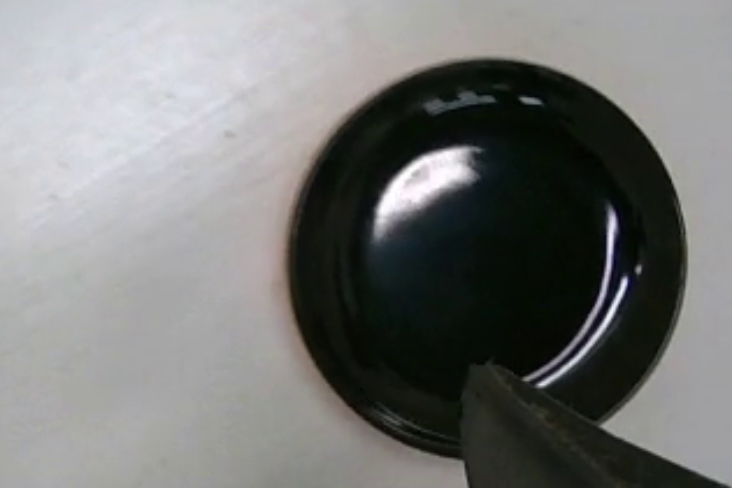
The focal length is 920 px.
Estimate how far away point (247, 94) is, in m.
0.36
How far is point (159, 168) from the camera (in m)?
0.36
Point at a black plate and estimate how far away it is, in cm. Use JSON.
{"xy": [489, 214], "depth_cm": 34.8}
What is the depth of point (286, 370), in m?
0.37
